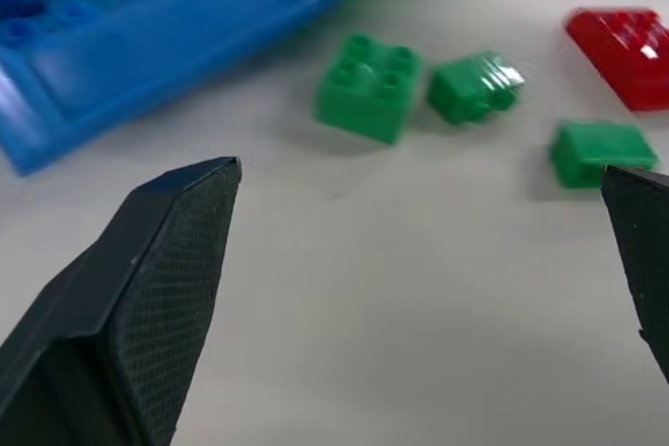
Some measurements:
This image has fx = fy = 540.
If a pointer landed on the small green studded brick @ x=472, y=88 when it was meant for the small green block @ x=366, y=89, which direction would correct it, left or right? left
To widen the gap between the small green block @ x=366, y=89 and the small green studded brick @ x=472, y=88 by moving only the small green studded brick @ x=472, y=88, should it be shoved right or left in the image? right
